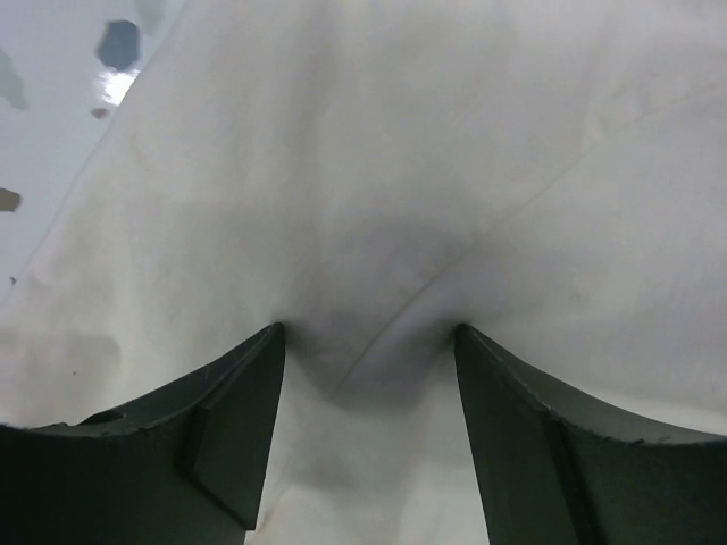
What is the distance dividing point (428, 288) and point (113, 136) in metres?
0.110

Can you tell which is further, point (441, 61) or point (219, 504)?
point (441, 61)

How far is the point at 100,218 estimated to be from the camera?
0.483 ft

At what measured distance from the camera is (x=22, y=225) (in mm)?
150

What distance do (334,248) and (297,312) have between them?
2.6cm

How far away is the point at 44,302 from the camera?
0.158m

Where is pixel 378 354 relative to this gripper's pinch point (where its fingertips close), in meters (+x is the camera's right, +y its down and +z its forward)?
(0.004, 0.008, 0.004)

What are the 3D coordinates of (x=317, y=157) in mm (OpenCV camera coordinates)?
(-17, -37, 135)

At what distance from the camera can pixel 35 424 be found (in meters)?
0.177

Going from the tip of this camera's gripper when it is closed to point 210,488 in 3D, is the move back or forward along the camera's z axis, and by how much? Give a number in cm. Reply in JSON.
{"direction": "back", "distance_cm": 6.8}

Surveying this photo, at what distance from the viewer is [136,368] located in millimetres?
164

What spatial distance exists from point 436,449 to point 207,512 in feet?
0.338

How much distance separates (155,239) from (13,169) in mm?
50

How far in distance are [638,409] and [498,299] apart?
68 mm

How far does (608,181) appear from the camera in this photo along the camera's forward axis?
132 millimetres

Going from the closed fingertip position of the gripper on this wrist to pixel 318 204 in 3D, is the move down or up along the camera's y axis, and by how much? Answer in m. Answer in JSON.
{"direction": "up", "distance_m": 0.041}

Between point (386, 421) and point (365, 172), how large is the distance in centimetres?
9.0

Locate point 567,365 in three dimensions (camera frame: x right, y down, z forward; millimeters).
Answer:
(67, 29, 153)

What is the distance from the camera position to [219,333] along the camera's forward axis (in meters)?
0.157

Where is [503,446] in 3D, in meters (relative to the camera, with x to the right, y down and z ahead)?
(0.028, 0.036, 0.095)

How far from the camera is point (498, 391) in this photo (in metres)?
0.099

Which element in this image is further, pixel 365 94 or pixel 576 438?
pixel 365 94

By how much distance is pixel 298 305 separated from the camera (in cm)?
15.0

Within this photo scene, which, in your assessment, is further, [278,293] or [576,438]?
[278,293]

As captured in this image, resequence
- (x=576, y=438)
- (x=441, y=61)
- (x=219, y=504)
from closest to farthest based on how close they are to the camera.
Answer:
(x=576, y=438), (x=219, y=504), (x=441, y=61)

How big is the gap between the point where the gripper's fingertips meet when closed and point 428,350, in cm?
2.1

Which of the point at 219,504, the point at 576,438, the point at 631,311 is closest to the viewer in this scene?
the point at 576,438
